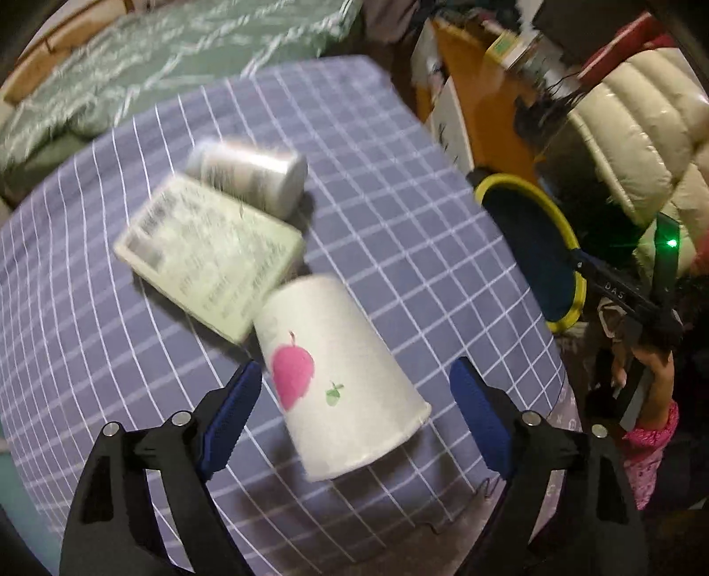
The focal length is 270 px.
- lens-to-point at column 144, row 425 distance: 5 inches
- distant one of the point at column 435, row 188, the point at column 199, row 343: the point at column 435, row 188
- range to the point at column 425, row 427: 7 inches
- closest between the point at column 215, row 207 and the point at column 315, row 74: the point at column 215, row 207
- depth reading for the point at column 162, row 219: 6 inches
